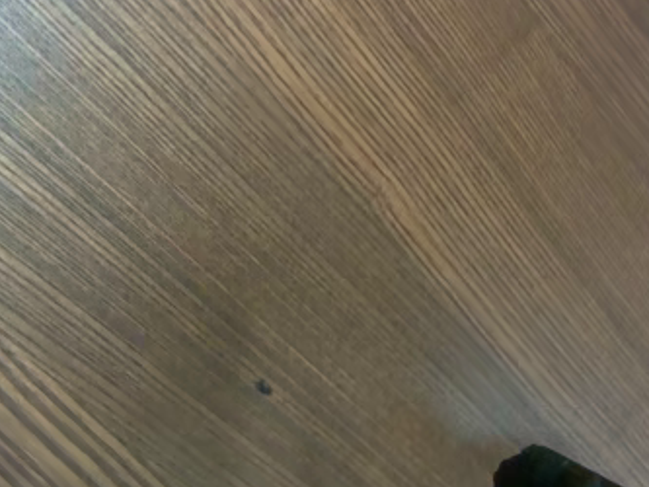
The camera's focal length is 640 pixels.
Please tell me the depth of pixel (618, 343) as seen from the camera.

~29.7 centimetres

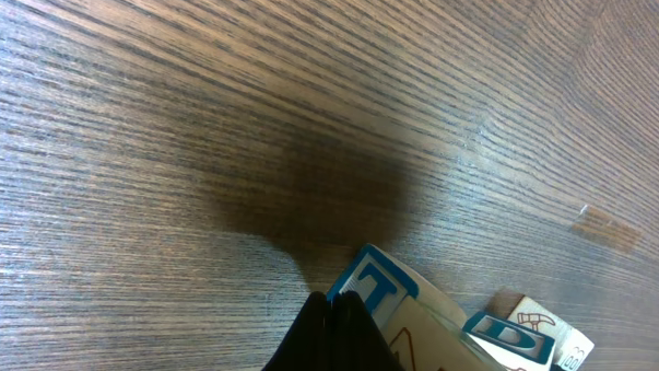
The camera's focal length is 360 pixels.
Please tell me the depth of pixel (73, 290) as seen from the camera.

~8.9 centimetres

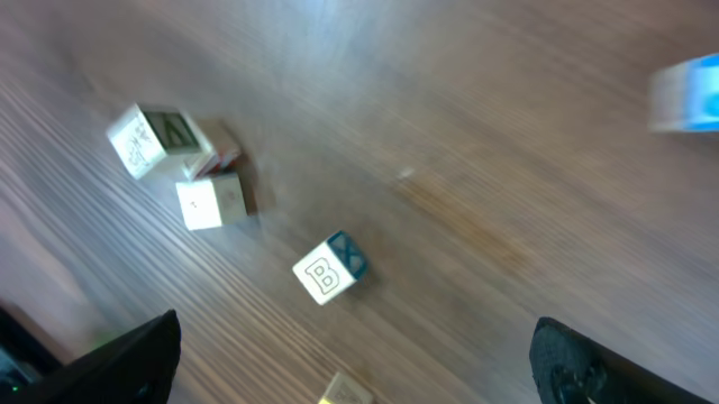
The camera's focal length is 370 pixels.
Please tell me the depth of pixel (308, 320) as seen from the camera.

~26.4 centimetres

